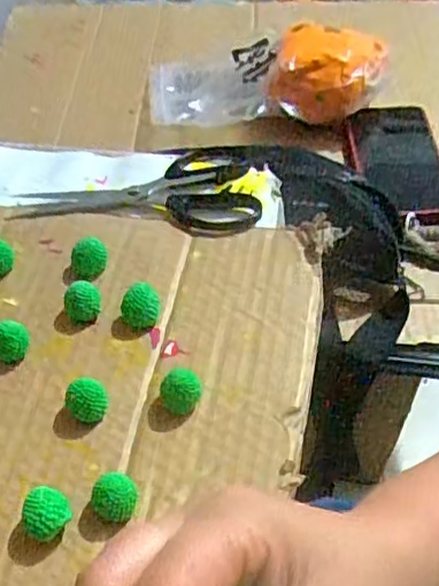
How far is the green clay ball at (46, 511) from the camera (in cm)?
27.2
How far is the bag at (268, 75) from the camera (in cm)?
68.3
